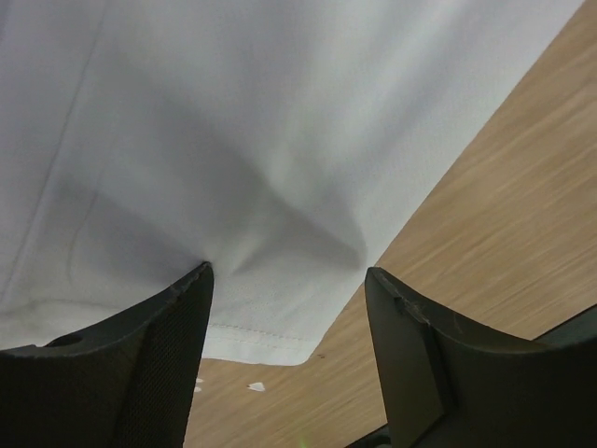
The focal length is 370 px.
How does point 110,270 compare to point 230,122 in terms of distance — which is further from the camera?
point 110,270

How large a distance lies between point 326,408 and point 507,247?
193 mm

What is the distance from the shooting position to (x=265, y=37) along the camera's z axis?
3.96 inches

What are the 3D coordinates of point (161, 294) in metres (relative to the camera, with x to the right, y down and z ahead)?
(-0.040, 0.020, 0.107)

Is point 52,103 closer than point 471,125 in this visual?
Yes

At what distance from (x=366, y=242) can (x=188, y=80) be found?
105mm

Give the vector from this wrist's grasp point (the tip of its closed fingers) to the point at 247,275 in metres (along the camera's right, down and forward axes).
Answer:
(-0.020, 0.004, 0.013)

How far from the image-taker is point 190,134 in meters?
0.113

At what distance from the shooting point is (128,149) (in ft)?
0.364

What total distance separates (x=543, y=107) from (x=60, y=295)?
20.8 centimetres

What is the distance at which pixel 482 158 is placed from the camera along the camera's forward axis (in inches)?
6.27

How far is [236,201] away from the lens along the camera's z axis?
0.135 m

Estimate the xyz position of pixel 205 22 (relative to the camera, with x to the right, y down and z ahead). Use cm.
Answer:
(-2.4, -5.2, 9.4)

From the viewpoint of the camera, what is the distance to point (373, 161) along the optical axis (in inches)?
5.53

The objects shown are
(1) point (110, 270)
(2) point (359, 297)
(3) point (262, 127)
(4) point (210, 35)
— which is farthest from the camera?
(2) point (359, 297)

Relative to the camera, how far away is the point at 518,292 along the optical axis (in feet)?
0.885

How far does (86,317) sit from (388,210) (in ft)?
0.447

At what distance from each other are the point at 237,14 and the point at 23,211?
3.48 inches

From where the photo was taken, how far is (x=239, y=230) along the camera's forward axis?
14.4cm

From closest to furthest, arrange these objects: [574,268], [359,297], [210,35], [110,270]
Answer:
[210,35] < [110,270] < [359,297] < [574,268]

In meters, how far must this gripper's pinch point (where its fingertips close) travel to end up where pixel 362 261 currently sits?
0.047

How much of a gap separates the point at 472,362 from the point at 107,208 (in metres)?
0.115

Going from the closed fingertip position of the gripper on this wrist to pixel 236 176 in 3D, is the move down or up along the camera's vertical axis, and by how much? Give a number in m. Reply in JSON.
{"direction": "up", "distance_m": 0.035}

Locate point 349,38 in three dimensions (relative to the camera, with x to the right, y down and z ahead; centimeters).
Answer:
(1.5, -5.5, 10.7)

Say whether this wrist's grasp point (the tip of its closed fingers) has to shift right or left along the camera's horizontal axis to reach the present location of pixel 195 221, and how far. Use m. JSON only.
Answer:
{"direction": "left", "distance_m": 0.035}

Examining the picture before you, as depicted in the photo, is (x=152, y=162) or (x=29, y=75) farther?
(x=152, y=162)

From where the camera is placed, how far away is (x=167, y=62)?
9.8 centimetres
